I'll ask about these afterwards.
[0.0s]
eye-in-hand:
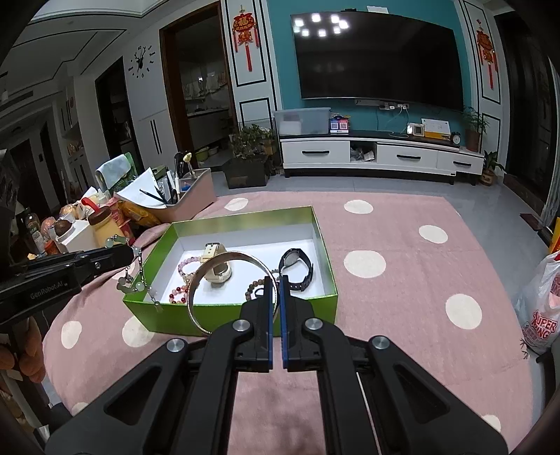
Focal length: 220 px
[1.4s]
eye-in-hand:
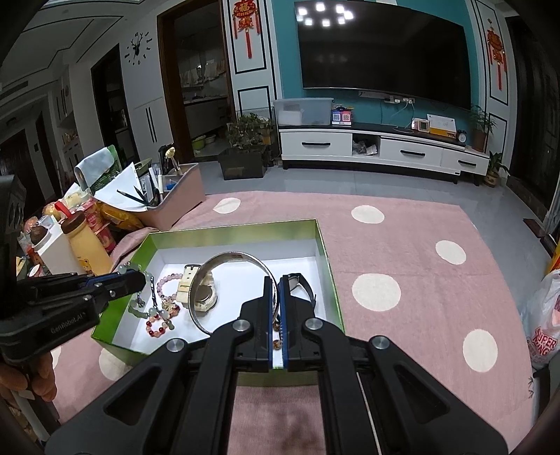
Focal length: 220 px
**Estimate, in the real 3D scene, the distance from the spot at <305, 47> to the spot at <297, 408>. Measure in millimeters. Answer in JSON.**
{"answer_mm": 2144}

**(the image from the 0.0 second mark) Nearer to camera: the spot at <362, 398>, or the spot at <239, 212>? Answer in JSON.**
{"answer": "spot at <362, 398>"}

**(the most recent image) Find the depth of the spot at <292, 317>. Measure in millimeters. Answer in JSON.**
{"answer_mm": 87}

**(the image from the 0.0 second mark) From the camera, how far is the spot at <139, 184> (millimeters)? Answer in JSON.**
{"answer_mm": 547}

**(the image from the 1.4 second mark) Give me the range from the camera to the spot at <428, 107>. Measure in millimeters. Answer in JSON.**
{"answer_mm": 1392}

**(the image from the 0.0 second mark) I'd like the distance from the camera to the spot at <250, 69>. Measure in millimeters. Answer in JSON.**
{"answer_mm": 1706}

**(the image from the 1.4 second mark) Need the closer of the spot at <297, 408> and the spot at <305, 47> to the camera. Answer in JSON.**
{"answer": "spot at <297, 408>"}

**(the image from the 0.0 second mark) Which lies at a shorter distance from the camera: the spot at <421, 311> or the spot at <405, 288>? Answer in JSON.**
{"answer": "spot at <421, 311>"}

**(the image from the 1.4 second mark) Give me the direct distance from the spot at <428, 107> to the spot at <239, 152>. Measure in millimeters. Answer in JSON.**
{"answer_mm": 1808}

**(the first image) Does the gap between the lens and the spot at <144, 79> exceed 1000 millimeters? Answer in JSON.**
{"answer": true}

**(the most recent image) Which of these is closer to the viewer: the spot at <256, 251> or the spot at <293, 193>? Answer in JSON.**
{"answer": "spot at <256, 251>"}

